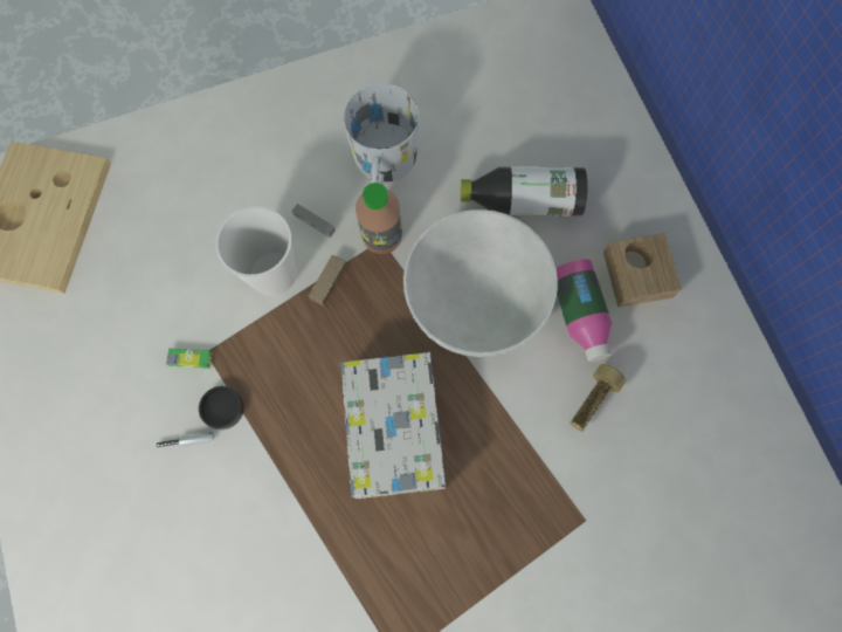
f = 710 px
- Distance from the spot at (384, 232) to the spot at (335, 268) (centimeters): 9.0
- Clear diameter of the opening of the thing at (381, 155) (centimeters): 9.4
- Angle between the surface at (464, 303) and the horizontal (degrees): 0
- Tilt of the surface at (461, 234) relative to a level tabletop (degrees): 63
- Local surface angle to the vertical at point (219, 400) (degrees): 90
